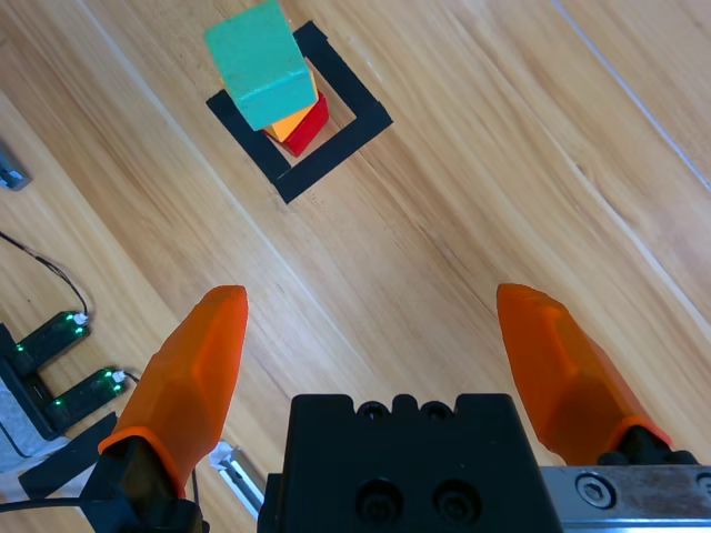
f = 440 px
Prompt: Tell me if the spot at (516, 475) is nearer to the camera than 90 millimetres. Yes or no?
Response: yes

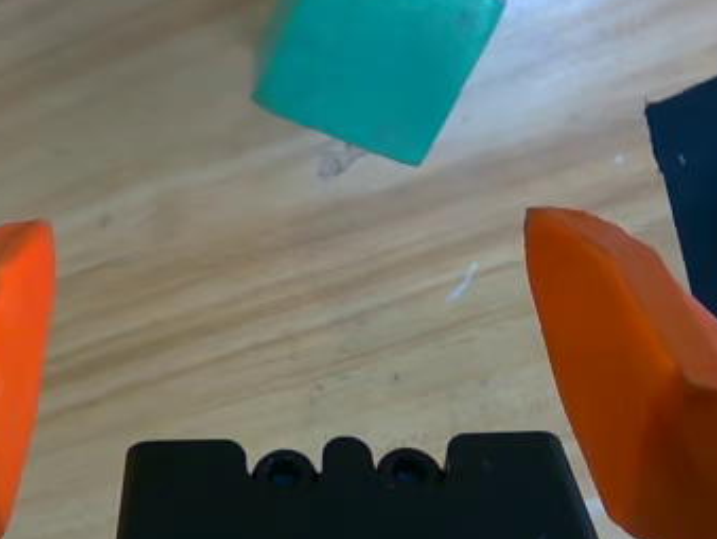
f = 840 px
Prompt: Tell me if the spot at (569, 323) is nearer to the camera than 80 millimetres. Yes or no?
Response: no

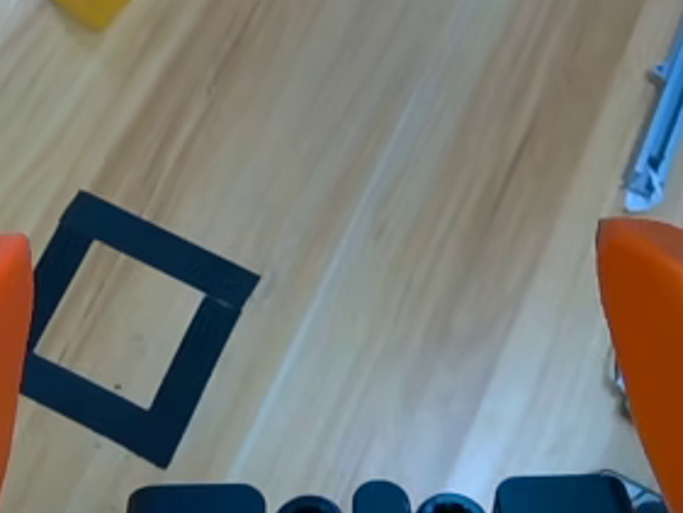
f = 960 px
Prompt: Tell me if the spot at (572, 8) is nearer to the camera than 730 millimetres. Yes or no?
Response: yes

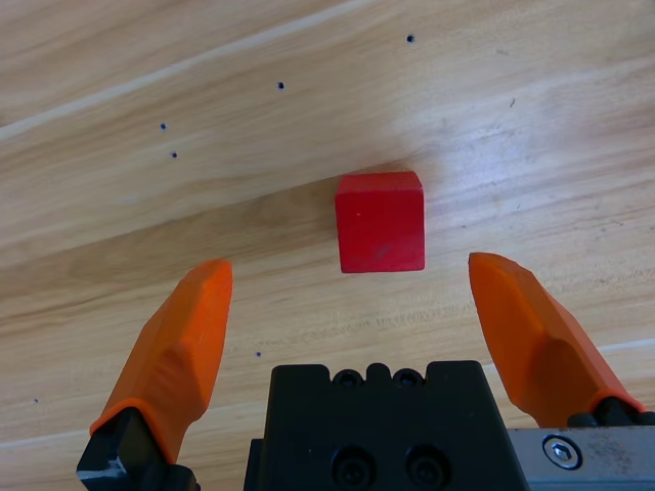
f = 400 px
Prompt: Tell me if the spot at (351, 72) is nearer to the camera than 300 millimetres. Yes or no?
Response: yes

